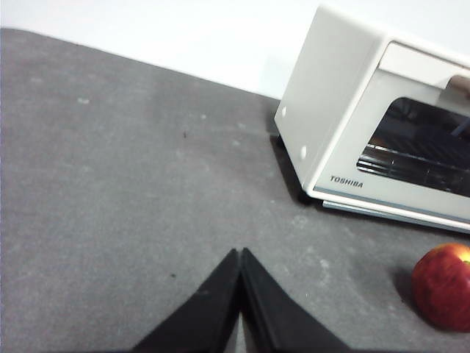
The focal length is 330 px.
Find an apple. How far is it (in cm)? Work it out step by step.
Position in the image: (445, 285)
Endpoints: (440, 245), (440, 328)
Apparent span = 328 - 245 = 83 px
Real span ≈ 7.4 cm
Depth = focal length · real span / apparent span = 330 · 7.4 / 83 = 29.4 cm
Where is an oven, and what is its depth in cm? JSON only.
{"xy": [381, 117], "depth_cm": 33.2}
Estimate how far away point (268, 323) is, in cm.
7.3
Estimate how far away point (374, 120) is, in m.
0.334
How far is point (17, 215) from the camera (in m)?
0.265
